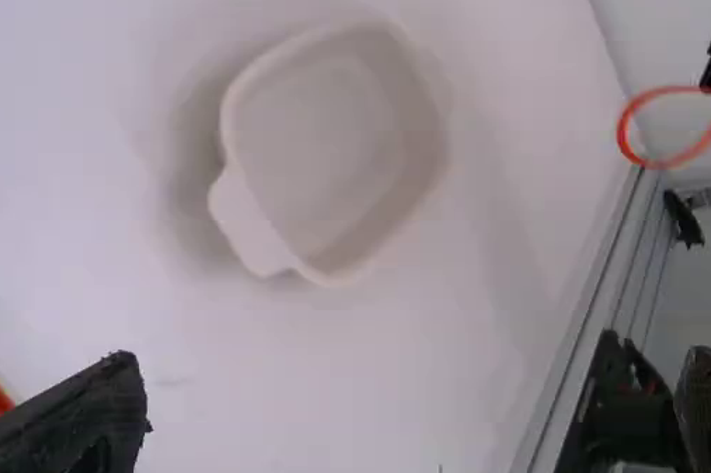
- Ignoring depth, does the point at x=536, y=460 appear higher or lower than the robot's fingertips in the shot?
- The point at x=536, y=460 is lower in the shot.
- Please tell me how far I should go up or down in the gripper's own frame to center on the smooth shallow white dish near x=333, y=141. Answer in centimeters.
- Go 7.4 centimeters down.
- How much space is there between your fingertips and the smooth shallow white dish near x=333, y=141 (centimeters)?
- 30.8 centimeters, roughly.
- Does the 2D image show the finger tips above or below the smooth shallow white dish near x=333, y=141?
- In the 2D image, the finger tips are below the smooth shallow white dish near x=333, y=141.
